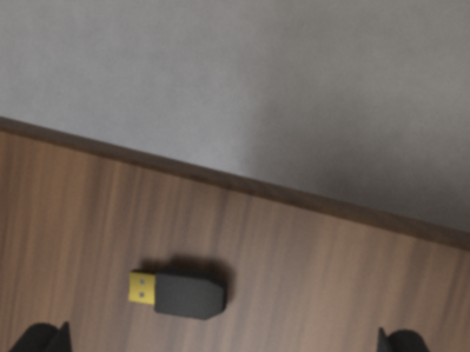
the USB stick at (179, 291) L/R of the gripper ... left
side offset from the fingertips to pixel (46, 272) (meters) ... left by 0.082
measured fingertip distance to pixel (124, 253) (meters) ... 0.079
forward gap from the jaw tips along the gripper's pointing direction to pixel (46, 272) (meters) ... 0.071
